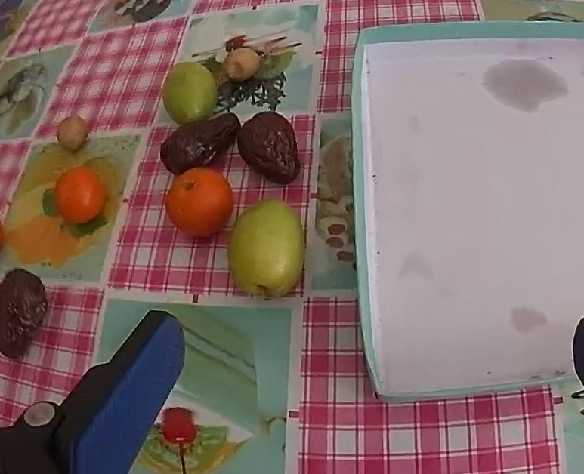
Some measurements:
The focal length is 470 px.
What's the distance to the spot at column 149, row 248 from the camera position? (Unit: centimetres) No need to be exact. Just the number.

28

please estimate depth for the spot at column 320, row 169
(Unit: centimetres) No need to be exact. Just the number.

28

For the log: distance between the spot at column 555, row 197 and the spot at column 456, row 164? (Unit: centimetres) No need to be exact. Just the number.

6

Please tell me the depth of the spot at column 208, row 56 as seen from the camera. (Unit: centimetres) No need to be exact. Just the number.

35

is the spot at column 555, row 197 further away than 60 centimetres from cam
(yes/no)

no

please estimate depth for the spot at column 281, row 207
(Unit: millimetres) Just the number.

236

